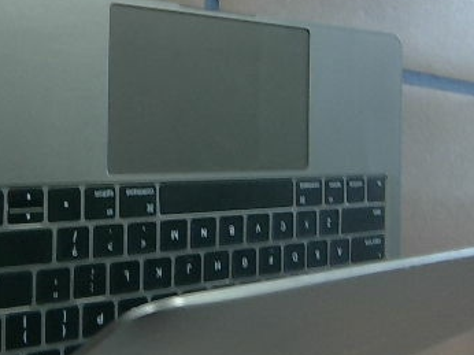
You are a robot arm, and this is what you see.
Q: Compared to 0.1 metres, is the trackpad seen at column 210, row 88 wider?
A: no
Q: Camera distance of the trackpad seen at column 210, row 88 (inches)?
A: 13.7
